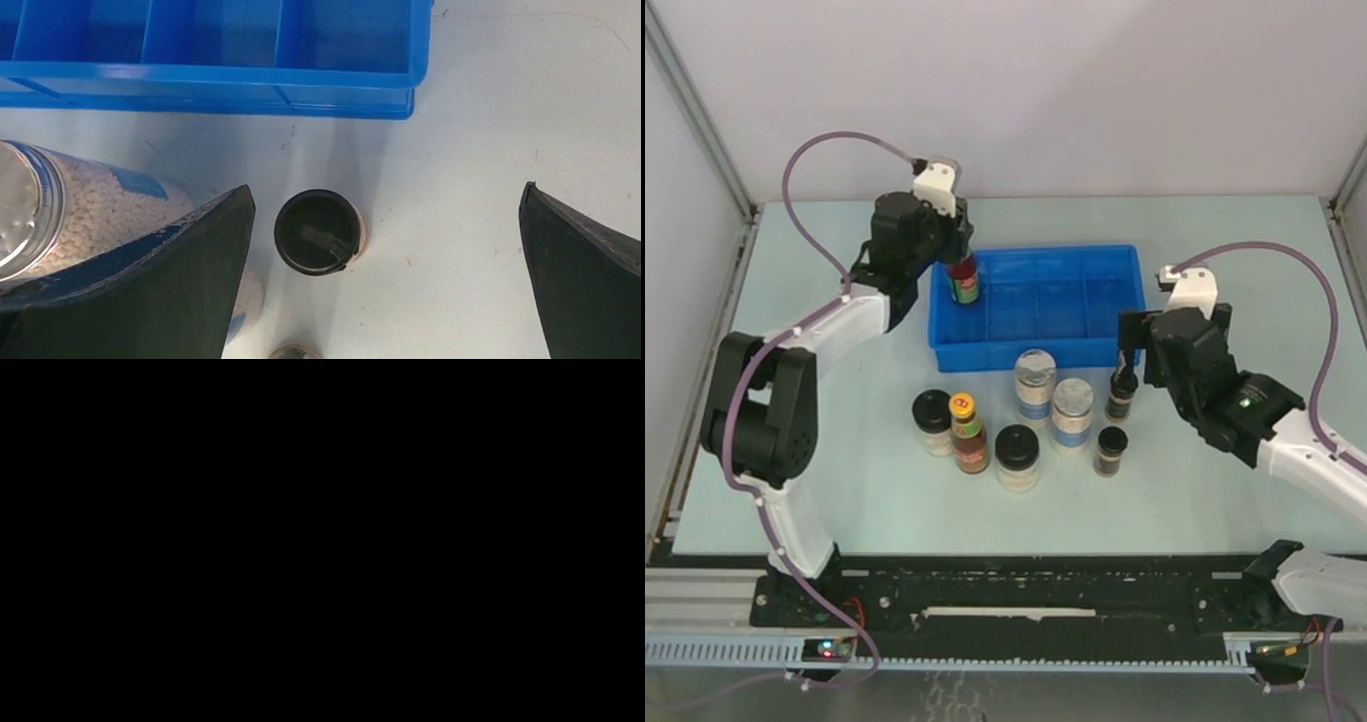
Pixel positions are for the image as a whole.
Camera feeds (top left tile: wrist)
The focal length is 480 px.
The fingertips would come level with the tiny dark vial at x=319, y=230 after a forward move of 29 millimetres.
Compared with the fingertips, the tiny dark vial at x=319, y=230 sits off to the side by 32 millimetres to the left.
